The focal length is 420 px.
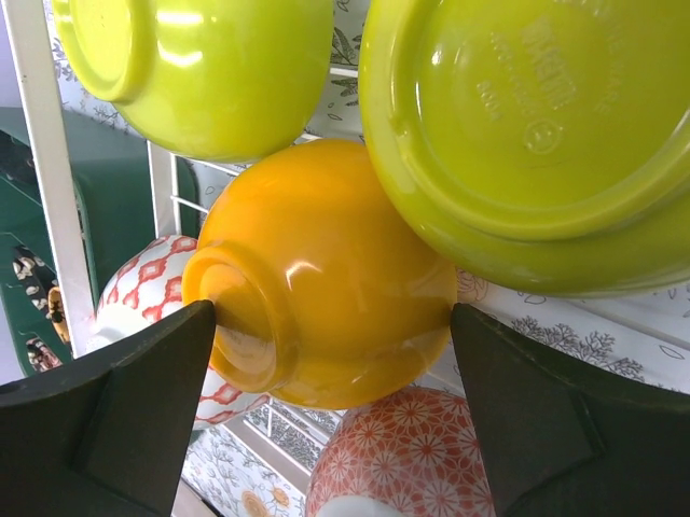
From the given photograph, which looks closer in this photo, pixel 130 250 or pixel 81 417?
pixel 81 417

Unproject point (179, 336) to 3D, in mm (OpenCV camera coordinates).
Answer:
(-44, 21, 117)

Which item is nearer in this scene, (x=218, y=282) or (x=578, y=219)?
(x=578, y=219)

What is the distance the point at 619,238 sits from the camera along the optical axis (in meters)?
0.075

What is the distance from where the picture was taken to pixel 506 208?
0.082m

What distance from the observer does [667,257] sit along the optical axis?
74mm

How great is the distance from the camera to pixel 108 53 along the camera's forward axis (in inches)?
5.65

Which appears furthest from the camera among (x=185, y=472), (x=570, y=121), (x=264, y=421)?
(x=185, y=472)

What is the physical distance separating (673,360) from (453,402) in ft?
0.268

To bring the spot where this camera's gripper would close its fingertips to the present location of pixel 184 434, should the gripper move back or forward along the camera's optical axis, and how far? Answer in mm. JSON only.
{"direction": "back", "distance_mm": 28}

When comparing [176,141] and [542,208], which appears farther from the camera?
[176,141]

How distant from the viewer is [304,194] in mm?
133

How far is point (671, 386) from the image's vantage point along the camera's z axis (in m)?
0.157

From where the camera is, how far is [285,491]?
355mm

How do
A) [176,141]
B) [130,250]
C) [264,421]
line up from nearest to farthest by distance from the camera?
[176,141] → [130,250] → [264,421]

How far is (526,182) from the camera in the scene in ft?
0.255

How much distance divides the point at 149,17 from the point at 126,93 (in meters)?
0.028

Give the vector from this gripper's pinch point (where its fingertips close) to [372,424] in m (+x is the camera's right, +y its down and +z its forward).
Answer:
(0.015, 0.043, 0.010)

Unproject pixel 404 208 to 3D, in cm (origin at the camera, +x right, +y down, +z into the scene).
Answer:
(1.6, -1.3, 10.2)

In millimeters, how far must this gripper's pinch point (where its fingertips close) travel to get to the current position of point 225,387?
89

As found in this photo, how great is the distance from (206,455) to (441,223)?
0.426 m

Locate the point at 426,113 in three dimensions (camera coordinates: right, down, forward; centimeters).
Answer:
(1.9, -3.1, 8.7)

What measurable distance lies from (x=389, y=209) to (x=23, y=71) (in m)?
0.174

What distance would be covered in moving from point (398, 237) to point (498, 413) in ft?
0.184

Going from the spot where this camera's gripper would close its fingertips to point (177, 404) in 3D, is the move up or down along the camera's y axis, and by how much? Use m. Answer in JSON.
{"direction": "down", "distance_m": 0.021}

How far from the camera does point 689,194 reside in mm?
67

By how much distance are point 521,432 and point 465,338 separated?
0.043 metres
